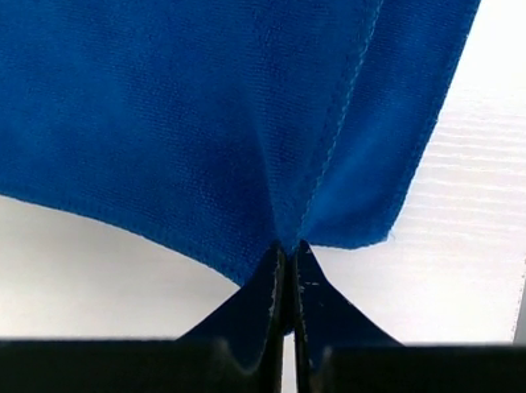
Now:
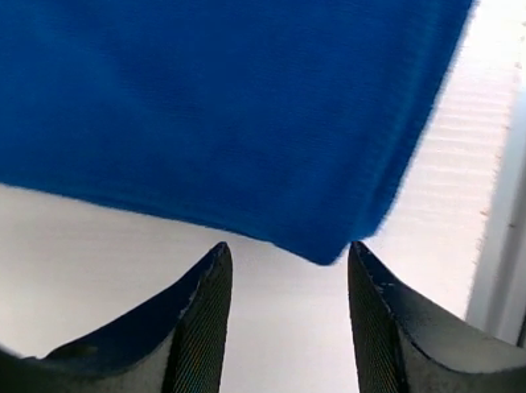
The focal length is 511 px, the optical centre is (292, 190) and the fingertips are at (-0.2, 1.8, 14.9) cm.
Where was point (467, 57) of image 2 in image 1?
[507, 84]
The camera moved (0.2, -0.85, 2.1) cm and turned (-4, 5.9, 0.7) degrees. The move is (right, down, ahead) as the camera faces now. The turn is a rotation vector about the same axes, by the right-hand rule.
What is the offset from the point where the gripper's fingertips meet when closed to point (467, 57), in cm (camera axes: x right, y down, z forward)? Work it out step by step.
Same point in image 1: (507, 84)
Lens distortion: too large to triangulate
Estimated depth ≈ 17.7 cm
Right of the camera = (x - centre x) × depth / focal length = (467 - 292) × 17.7 / 511 = 6.1 cm
Down from the camera = (y - centre y) × depth / focal length = (57 - 190) × 17.7 / 511 = -4.6 cm
Offset = (right, down, depth) - fingertips = (6.1, -4.6, 17.7) - (-0.2, 1.8, 14.9) = (6.3, -6.4, 2.8) cm
Between the fingers? no
